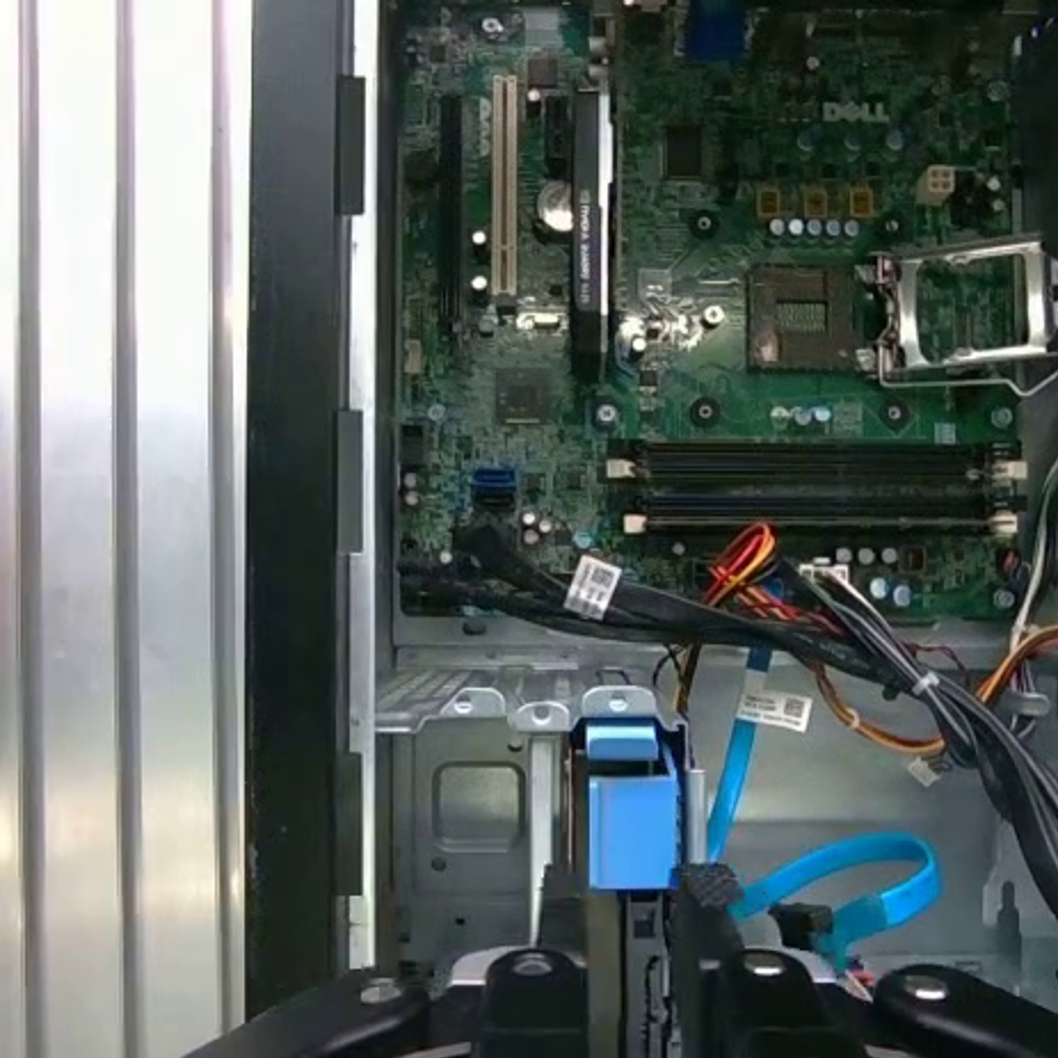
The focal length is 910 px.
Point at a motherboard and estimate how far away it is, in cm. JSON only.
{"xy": [668, 204], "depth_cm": 36.0}
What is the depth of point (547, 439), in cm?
35.6
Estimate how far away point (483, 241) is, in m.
0.347
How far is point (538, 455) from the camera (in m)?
0.355
